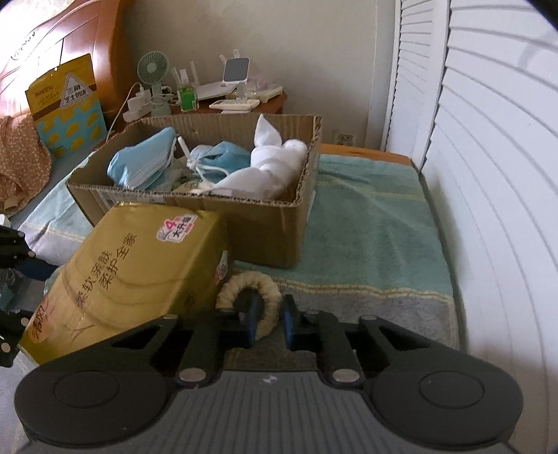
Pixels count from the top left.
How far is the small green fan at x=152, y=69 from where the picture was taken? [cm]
Approx. 57.0 cm.
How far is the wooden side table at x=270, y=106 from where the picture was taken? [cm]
Approx. 64.9 cm.
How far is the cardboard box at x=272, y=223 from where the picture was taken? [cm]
Approx. 15.8 cm.
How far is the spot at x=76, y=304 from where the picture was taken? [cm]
Approx. 10.8 cm.
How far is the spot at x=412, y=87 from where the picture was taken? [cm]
Approx. 43.1 cm.
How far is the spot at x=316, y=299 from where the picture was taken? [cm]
Approx. 17.1 cm.
